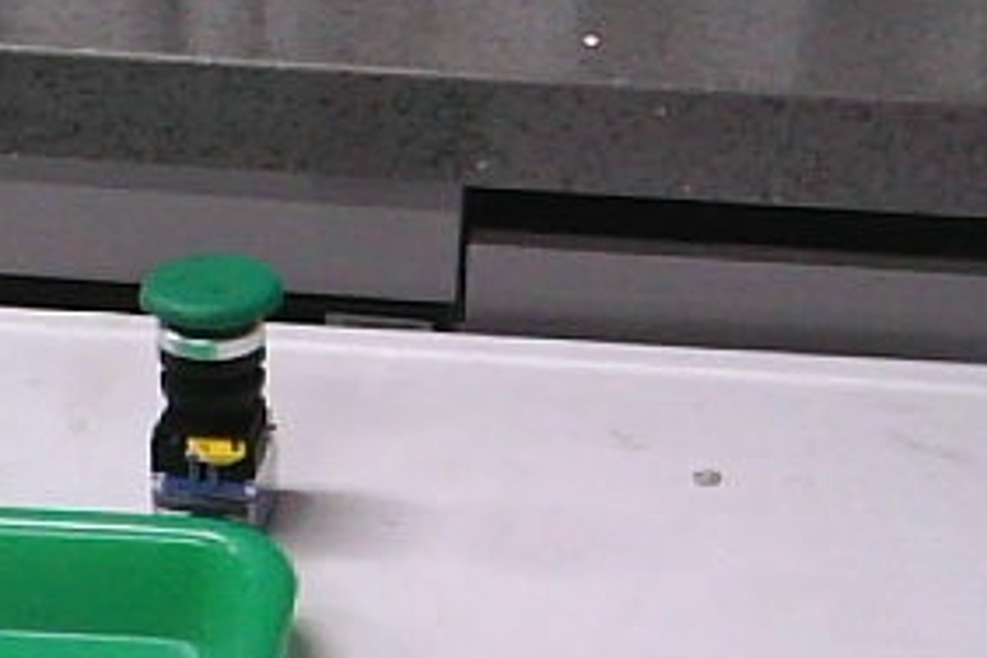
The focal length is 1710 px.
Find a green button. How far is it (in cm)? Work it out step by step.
Position in the image: (201, 295)
Endpoints: (141, 294), (281, 294)
Apparent size = 281 - 141 = 140 px
Physical size ~ 3.7 cm
Distance from the camera = focal length * physical size / apparent size = 1710 * 3.7 / 140 = 45.2 cm
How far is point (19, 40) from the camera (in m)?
0.592
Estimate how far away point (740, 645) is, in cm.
45.5
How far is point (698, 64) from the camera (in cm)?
59.7
